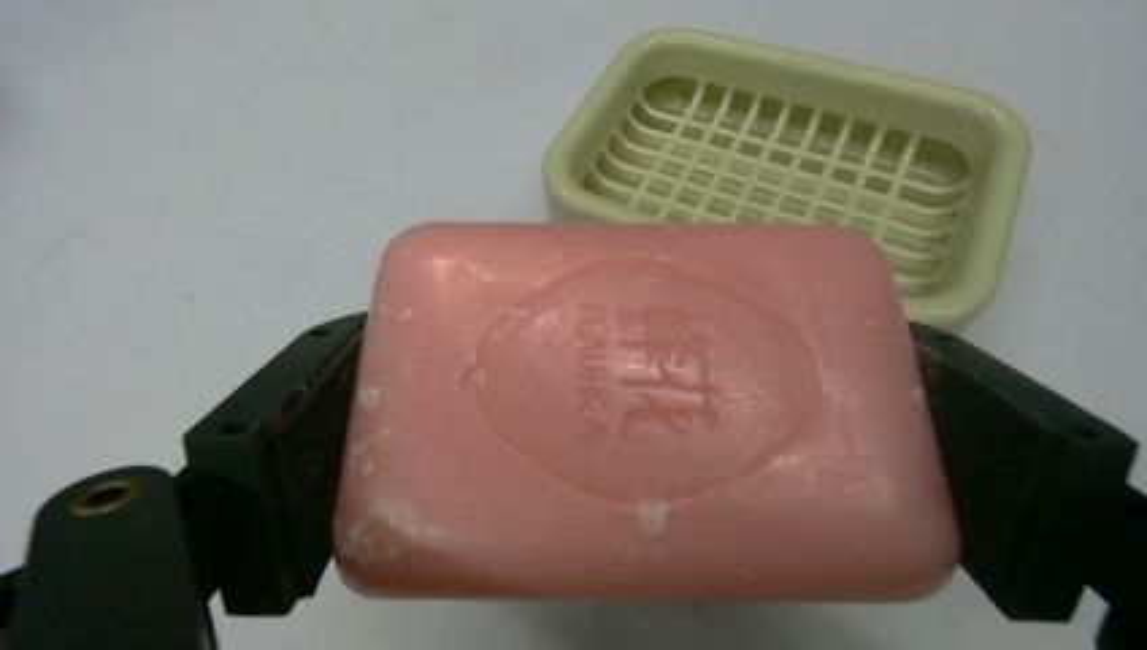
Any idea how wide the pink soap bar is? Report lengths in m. about 0.048 meters
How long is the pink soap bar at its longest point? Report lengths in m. about 0.071 meters
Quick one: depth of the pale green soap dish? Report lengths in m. about 0.201 meters
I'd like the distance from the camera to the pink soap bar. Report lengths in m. about 0.070 meters
